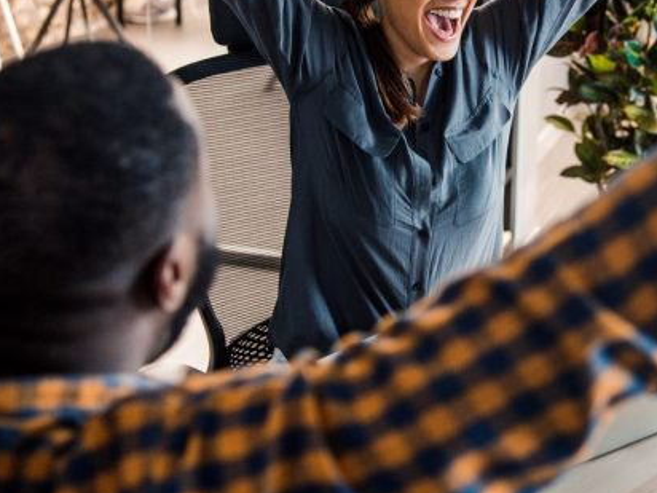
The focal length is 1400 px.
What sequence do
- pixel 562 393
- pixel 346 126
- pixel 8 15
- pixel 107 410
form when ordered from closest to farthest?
pixel 562 393
pixel 107 410
pixel 346 126
pixel 8 15

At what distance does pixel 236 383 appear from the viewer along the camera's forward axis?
644 mm

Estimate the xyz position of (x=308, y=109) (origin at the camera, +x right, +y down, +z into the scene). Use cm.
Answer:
(-3, -20, 202)

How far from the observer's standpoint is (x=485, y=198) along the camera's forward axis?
2120mm

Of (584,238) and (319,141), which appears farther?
(319,141)

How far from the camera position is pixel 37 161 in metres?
0.66

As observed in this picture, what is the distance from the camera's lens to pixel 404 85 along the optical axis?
2050 mm

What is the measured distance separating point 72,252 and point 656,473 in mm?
1107

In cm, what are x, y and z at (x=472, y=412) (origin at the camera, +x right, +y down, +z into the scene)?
(6, 7, 56)

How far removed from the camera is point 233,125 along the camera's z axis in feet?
7.68

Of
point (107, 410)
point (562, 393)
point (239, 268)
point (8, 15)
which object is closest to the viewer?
point (562, 393)

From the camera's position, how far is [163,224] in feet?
2.24

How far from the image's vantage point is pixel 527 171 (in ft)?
14.9

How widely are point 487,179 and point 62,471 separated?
4.96 feet

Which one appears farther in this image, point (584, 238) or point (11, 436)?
point (11, 436)

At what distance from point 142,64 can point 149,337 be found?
5.5 inches

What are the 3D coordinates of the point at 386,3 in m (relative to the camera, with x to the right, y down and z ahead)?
(0.09, -0.36, 2.10)

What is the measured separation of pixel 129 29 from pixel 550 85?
303 cm

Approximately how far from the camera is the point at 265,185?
2.42m

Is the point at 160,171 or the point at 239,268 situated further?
the point at 239,268

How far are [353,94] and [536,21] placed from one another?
0.34 meters

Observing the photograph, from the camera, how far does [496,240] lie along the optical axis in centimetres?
225

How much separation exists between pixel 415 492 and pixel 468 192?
1.54m
